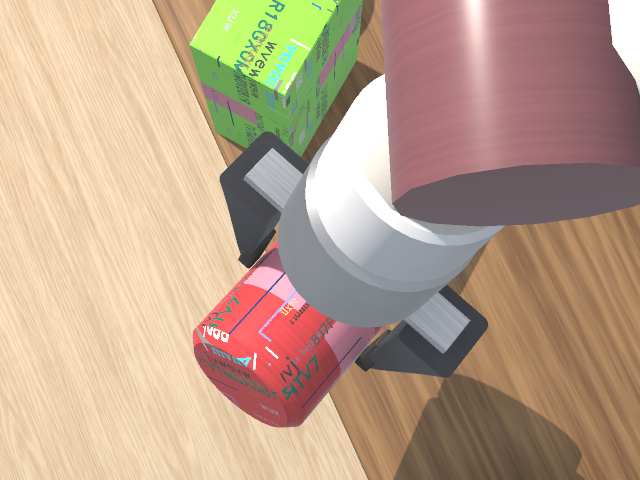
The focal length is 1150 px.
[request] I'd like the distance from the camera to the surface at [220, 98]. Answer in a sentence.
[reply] Relative to the camera, the surface at [220, 98] sits at a depth of 0.717 m.
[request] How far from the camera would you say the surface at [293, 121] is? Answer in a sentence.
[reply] Seen from the camera, the surface at [293, 121] lies at a depth of 0.704 m.
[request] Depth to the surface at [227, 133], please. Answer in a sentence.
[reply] The surface at [227, 133] sits 0.796 m from the camera.
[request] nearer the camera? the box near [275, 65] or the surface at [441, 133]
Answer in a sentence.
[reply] Of the box near [275, 65] and the surface at [441, 133], the camera is closer to the surface at [441, 133].
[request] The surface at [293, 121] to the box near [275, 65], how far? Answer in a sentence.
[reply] As the crow flies, the surface at [293, 121] to the box near [275, 65] is 0.069 m.
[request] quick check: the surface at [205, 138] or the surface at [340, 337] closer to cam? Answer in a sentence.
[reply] In this photo, of the surface at [205, 138] and the surface at [340, 337], the one closer to the camera is the surface at [340, 337].
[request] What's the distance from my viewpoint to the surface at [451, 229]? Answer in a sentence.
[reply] The surface at [451, 229] sits 0.421 m from the camera.
